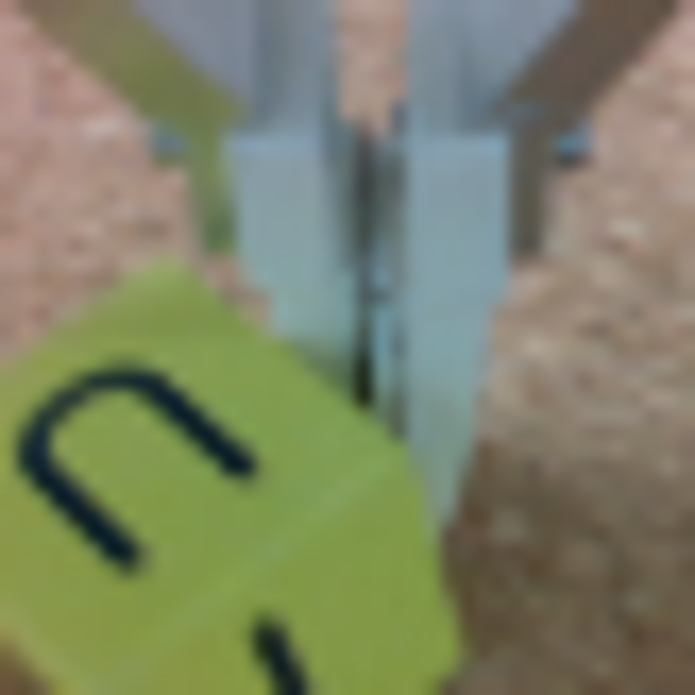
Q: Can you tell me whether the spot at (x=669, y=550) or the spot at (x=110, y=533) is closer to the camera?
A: The spot at (x=110, y=533).
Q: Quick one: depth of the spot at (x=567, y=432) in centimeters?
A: 19.4cm.
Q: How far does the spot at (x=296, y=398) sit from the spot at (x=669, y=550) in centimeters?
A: 5.0cm.
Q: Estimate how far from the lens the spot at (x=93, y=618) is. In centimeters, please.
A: 14.3cm.
